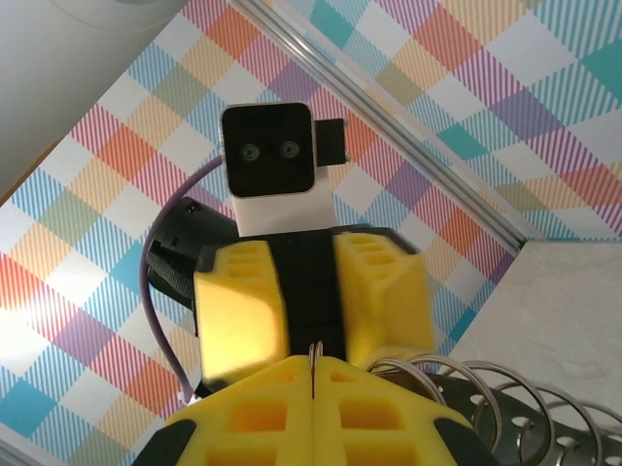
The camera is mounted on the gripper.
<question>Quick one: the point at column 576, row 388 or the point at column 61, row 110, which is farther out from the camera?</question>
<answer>The point at column 61, row 110.</answer>
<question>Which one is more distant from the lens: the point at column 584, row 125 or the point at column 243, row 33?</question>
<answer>The point at column 243, row 33.</answer>
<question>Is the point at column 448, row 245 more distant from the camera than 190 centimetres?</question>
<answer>No.</answer>
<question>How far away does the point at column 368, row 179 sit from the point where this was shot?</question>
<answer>88.5 centimetres.</answer>
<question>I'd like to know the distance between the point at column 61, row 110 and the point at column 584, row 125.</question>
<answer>285.0 centimetres.</answer>
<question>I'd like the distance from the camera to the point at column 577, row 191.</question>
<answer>66.7 centimetres.</answer>
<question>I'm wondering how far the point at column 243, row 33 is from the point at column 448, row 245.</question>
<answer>67.8 centimetres.</answer>
